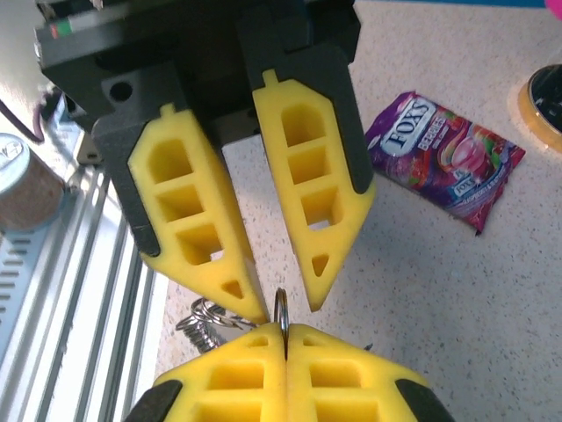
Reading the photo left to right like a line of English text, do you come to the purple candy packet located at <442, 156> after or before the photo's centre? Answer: after
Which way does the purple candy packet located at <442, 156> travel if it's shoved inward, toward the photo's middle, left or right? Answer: left
